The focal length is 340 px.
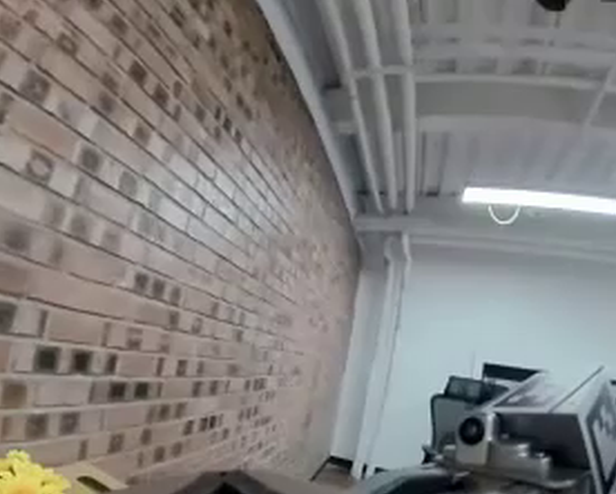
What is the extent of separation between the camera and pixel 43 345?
16.43 inches

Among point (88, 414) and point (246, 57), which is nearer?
point (88, 414)

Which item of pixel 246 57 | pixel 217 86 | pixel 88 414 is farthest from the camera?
pixel 246 57

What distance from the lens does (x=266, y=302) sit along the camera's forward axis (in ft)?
4.34

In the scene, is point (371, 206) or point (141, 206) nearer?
point (141, 206)

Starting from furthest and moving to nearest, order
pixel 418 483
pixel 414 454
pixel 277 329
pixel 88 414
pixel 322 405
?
pixel 414 454 > pixel 322 405 > pixel 277 329 > pixel 88 414 > pixel 418 483

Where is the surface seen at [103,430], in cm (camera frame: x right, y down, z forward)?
(-39.9, 37.1, 52.9)

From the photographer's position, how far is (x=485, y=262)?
339.5cm

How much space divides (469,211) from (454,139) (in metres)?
0.85

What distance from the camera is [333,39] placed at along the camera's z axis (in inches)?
58.06

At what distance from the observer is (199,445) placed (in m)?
0.88

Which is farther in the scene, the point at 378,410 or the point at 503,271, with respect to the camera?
the point at 503,271

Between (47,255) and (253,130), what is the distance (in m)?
0.86

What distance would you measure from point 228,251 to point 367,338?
2.73 metres

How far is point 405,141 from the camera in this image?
2186 mm

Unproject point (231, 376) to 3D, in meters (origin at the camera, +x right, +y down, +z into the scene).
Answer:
(-0.246, 0.436, 1.057)

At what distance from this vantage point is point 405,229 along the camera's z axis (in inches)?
126.95

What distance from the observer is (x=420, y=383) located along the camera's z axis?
10.116 feet

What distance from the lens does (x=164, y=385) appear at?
2.364 ft

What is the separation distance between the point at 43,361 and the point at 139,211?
359mm

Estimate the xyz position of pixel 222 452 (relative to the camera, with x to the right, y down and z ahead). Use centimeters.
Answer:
(-27.1, 72.0, 101.6)

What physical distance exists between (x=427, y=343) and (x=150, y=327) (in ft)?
9.97

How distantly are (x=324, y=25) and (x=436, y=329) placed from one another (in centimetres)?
269.9
